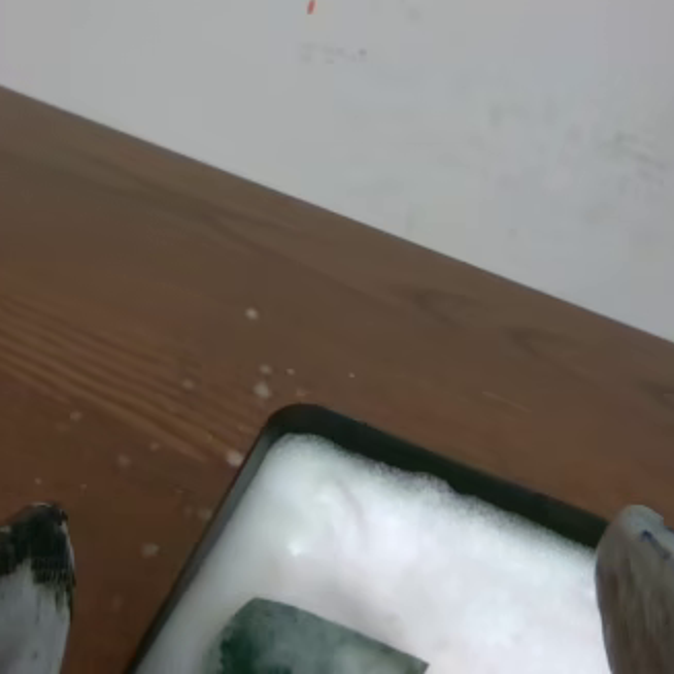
The fingertips would draw even with the dish at column 376, row 530 after a forward move of 14.1 cm.
In the eye-in-hand camera, the up/down gap between the gripper's aim and the sponge at column 301, row 642 is 12.8 cm down.
The forward offset of the sponge at column 301, row 642 from the gripper's fingertips along the gripper's pointing direction is 8.0 cm.
